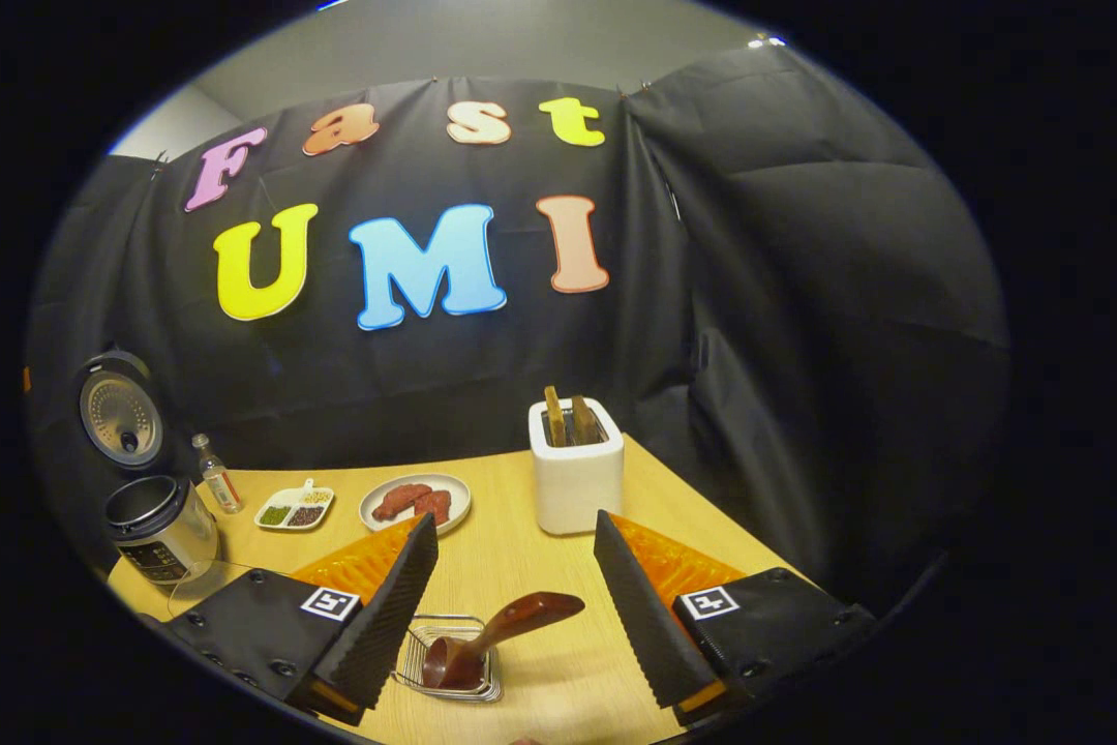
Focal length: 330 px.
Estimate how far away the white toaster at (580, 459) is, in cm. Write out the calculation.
Actual size ≈ 10.8 cm
Opposite edges: (534, 463), (624, 456)
Size in pixels = sqrt((624 - 534)^2 + (463 - 456)^2) = 90 px
Distance from the camera = focal length * actual size / size in pixels = 330 * 10.8 / 90 = 39.6 cm
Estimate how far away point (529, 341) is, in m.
0.82
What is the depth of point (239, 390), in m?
0.64
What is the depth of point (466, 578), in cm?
34.7
